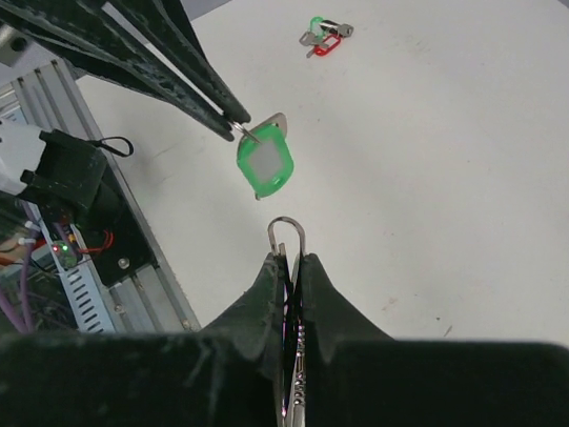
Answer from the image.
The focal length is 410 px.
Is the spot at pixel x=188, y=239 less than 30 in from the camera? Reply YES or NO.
YES

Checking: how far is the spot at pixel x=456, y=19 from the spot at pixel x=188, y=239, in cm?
About 52.3 cm, straight-line.

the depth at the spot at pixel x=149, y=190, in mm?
559 mm from the camera.

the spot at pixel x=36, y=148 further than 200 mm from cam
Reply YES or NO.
YES

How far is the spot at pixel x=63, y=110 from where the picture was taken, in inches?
About 24.9 in.

